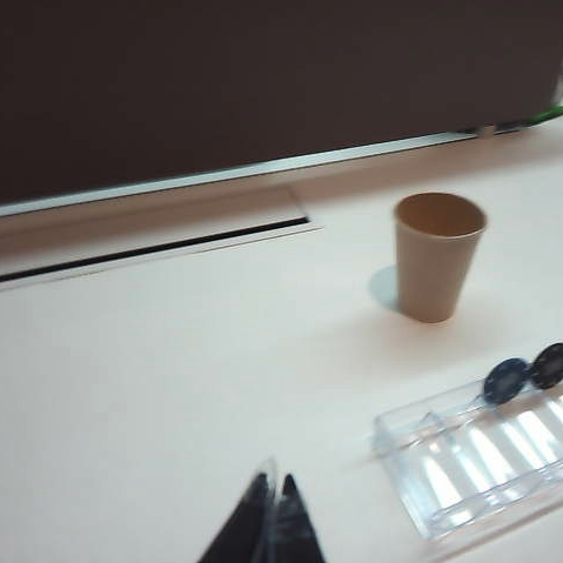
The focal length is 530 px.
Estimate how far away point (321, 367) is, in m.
0.417
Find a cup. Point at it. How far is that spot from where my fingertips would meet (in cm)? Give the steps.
Where the fingertips would meet: pixel (272, 496), depth ≈ 9.5 cm
Cup: pixel (438, 225), depth ≈ 46.3 cm
Ahead = object depth − fingertip depth = 46.3 − 9.5 = 36.8 cm
Right of the fingertips ≈ 10.8 cm
Down from the fingertips ≈ -8.8 cm
Straight-line distance = √(ahead² + right² + down²) = √(36.8² + 10.8² + (-8.8)²) = 39.3 cm
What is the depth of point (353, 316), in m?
0.464
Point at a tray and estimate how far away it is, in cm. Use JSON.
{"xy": [462, 457], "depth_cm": 34.8}
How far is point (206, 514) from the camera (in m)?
0.322
